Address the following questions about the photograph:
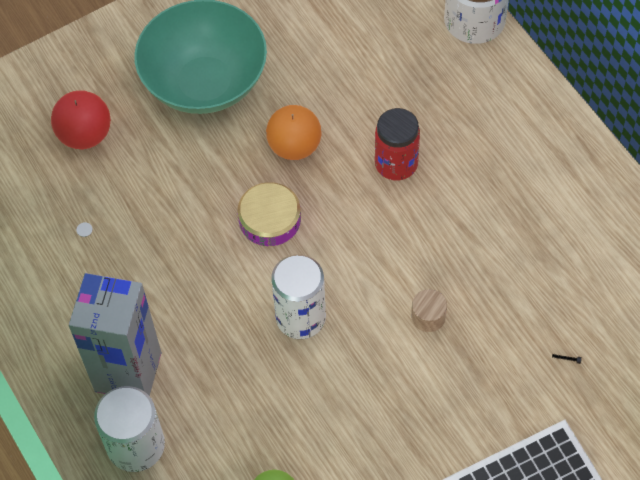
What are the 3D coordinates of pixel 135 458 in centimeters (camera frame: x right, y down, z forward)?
(-22.7, 26.8, 187.9)

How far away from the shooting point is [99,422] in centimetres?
184.0

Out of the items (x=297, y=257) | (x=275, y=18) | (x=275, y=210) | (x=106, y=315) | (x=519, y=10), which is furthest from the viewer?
(x=519, y=10)

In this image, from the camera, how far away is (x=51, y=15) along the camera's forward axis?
130.35 inches

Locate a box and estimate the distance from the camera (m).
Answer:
(115, 334), 1.792 m

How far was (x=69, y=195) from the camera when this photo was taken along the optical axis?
2.117 m

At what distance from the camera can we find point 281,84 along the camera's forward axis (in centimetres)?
219.7

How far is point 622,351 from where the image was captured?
6.521ft

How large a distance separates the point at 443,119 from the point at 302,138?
0.710 feet

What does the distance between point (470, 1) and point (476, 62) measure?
4.10 inches

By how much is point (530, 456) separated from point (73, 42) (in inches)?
35.46

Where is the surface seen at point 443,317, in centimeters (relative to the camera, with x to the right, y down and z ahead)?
(16.0, 10.1, 198.7)

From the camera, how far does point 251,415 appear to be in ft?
6.422

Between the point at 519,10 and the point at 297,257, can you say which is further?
the point at 519,10

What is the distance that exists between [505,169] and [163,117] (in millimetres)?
489

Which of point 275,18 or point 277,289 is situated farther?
point 275,18

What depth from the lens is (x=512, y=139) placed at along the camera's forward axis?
7.034ft

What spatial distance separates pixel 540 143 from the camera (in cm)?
214.0
